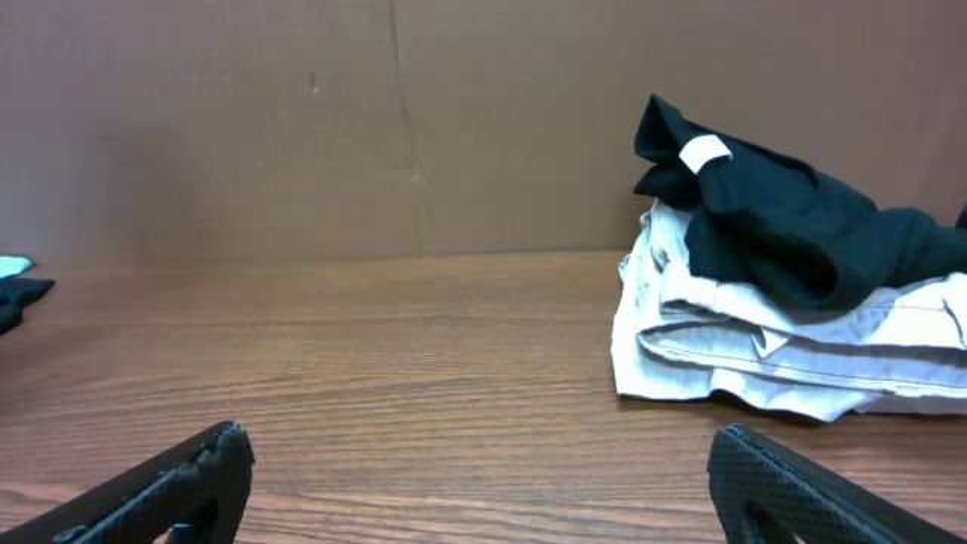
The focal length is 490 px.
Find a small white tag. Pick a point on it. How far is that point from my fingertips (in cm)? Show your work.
Where the fingertips would meet: at (478, 449), depth ≈ 9.5 cm
Small white tag: at (703, 148), depth ≈ 36.6 cm
Forward = object depth - fingertip depth = 36.6 - 9.5 = 27.1 cm
Right of the fingertips ≈ 16.8 cm
Down from the fingertips ≈ -12.6 cm
Straight-line distance = sqrt(forward^2 + right^2 + down^2) = sqrt(27.1^2 + 16.8^2 + (-12.6)^2) = 34.3 cm
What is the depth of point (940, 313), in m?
0.286
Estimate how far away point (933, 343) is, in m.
0.274
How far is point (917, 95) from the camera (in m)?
0.522
